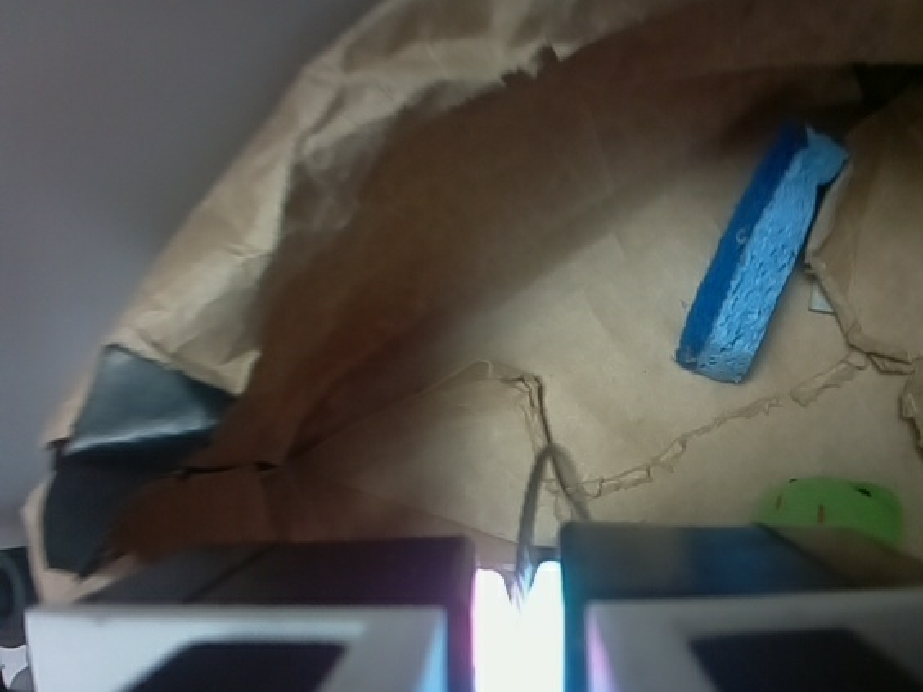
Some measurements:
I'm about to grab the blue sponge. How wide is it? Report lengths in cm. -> 2.2
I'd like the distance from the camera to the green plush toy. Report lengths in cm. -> 15.9
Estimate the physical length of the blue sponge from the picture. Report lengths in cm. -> 7.5
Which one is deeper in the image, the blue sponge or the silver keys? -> silver keys
